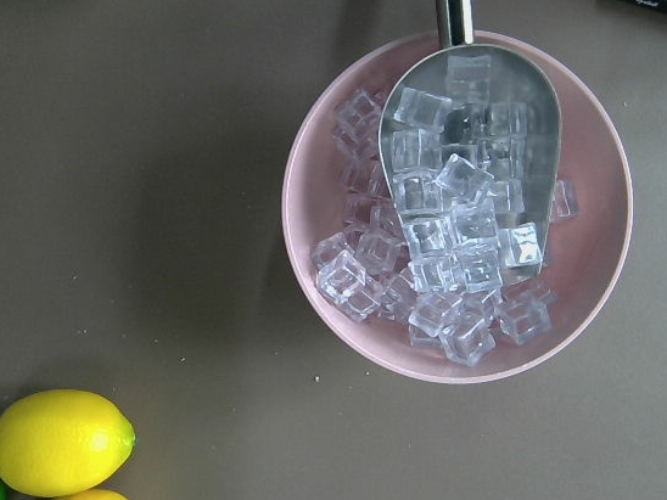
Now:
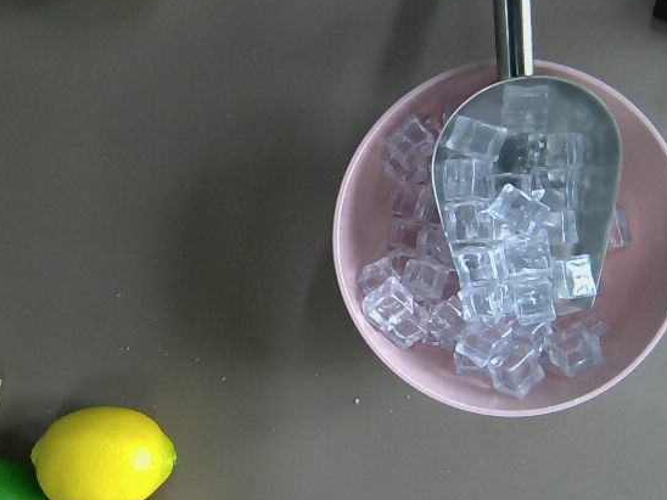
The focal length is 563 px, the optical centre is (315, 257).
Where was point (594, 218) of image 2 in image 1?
[538, 187]
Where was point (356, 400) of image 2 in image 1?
[316, 378]
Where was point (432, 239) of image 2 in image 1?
[384, 212]
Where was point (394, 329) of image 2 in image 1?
[348, 302]
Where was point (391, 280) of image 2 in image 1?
[343, 253]
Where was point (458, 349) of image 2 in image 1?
[411, 321]
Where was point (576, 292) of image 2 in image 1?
[522, 260]
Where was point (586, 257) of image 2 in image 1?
[531, 225]
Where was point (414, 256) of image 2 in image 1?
[368, 231]
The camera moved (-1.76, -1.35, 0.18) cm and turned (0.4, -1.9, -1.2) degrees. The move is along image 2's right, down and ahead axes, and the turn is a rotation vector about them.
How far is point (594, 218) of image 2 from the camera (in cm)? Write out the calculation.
In image 1: (538, 187)
Lens distortion: small
With the camera's turn undone = (538, 187) rotated by (-0.4, 1.9, 1.2) degrees = (561, 195)
Disparity in x = 561 − 594 = -33 px
Pixels from centre = 561 − 315 = 246 px
Depth = (focal length × move right − pixels from centre × move ahead) ÷ disparity = (563 × (-1.76) − 246 × 0.18) ÷ (-33) = (-990.88 − 44.28) ÷ (-33) = -1035.16 ÷ (-33) = 31.4 cm
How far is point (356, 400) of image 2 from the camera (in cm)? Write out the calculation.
In image 1: (316, 378)
Lens distortion: small
With the camera's turn undone = (316, 378) rotated by (-0.4, 1.9, 1.2) degrees = (332, 382)
Disparity in x = 332 − 356 = -24 px
Pixels from centre = 332 − 315 = 17 px
Depth = (focal length × move right − pixels from centre × move ahead) ÷ disparity = (563 × (-1.76) − 17 × 0.18) ÷ (-24) = (-990.88 − 3.06) ÷ (-24) = -993.94 ÷ (-24) = 41.4 cm
